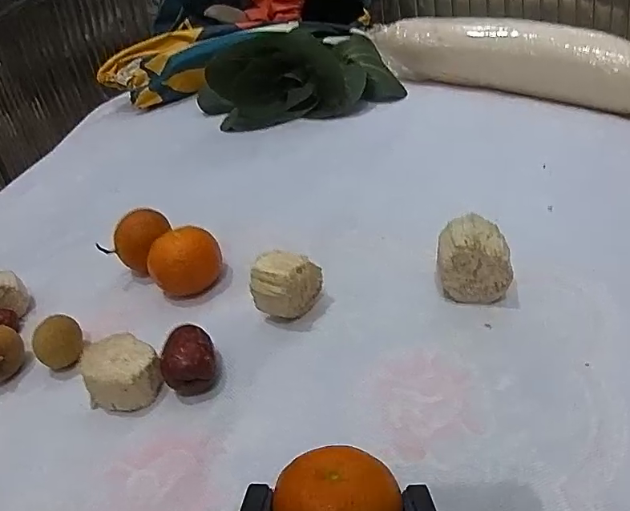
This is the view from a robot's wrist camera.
Query: whats closer to the camera the surface at column 59, row 30 or the surface at column 139, row 415
Result: The surface at column 139, row 415
Query: What is the distance between the camera and the surface at column 37, row 340, in centimeters? No need to be exact.
Result: ~19 cm
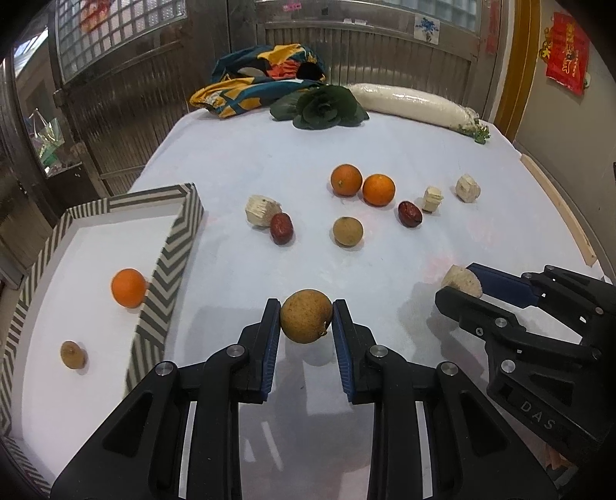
Query: whats closer to the camera the surface at column 353, row 238 or the surface at column 293, row 444
Result: The surface at column 293, row 444
Query: What is the distance between the camera and the surface at column 323, row 406, in centimeters? No need to be exact.
Result: ~12 cm
